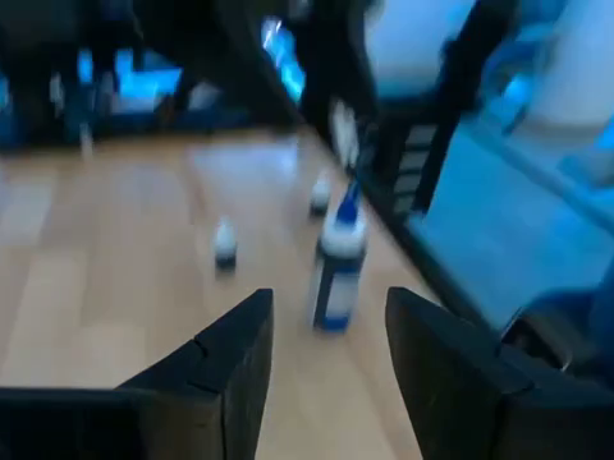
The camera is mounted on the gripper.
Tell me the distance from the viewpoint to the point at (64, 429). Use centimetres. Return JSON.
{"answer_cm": 3.5}
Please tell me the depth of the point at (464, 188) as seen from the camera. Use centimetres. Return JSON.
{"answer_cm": 222.3}
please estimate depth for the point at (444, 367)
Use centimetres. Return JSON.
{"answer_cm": 7.3}
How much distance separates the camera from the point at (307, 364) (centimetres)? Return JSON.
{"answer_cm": 29.8}
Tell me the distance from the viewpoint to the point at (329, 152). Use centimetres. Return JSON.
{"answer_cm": 56.4}
